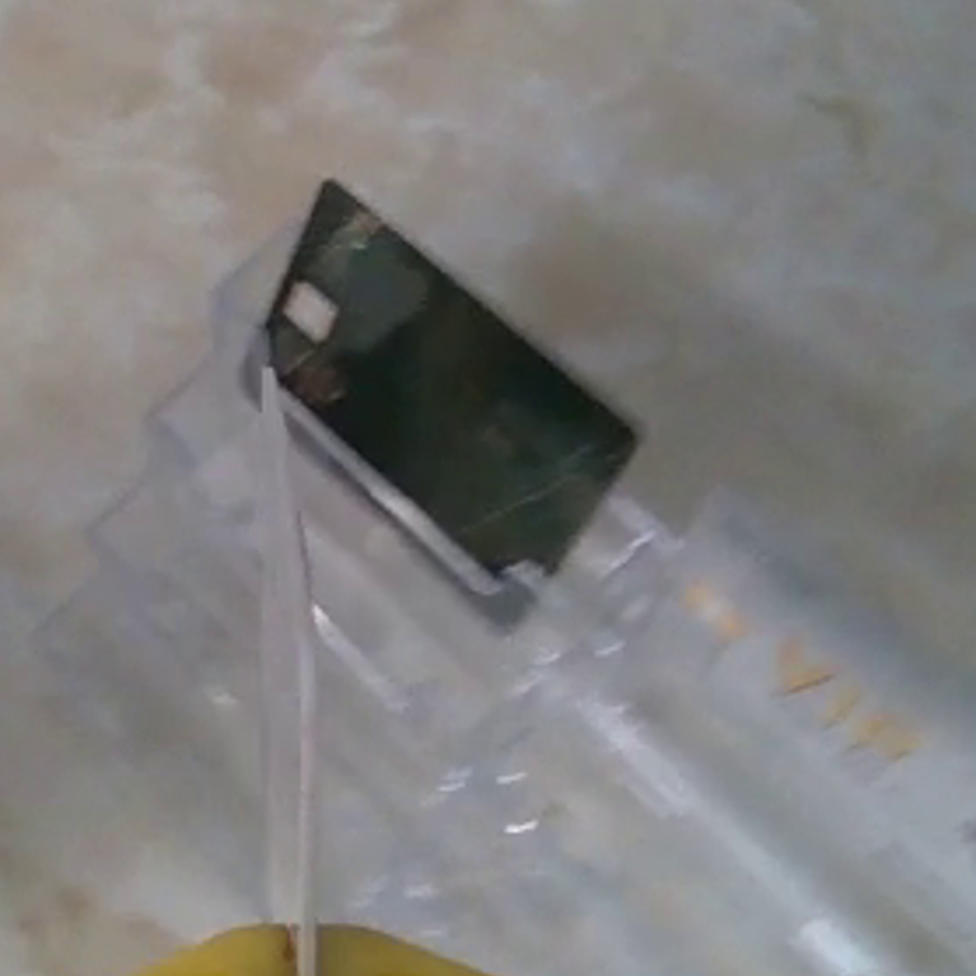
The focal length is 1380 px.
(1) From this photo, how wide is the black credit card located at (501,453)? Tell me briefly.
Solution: The real width of the black credit card located at (501,453) is roughly 42 mm.
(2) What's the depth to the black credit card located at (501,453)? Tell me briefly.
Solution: The black credit card located at (501,453) sits 263 mm from the camera.
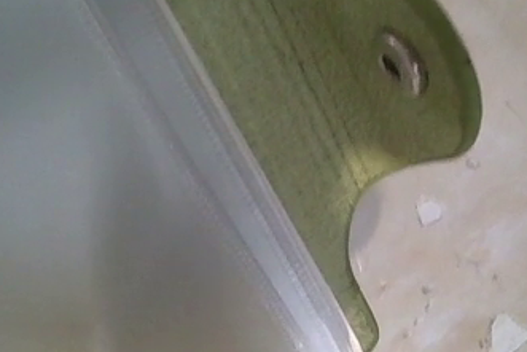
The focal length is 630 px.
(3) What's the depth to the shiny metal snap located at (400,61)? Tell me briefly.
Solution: The shiny metal snap located at (400,61) sits 112 mm from the camera.
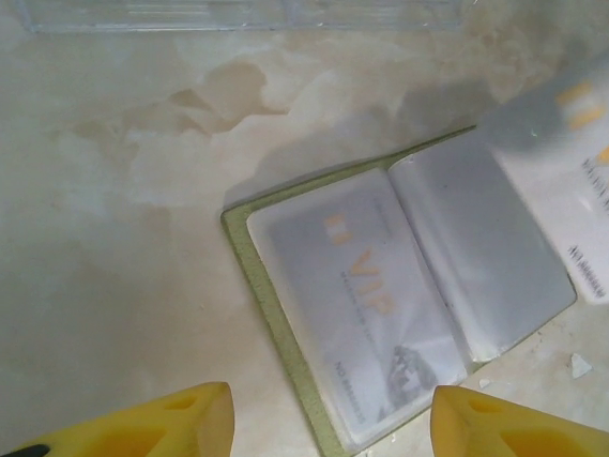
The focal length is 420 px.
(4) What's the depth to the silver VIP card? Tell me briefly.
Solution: The silver VIP card sits 165 mm from the camera.
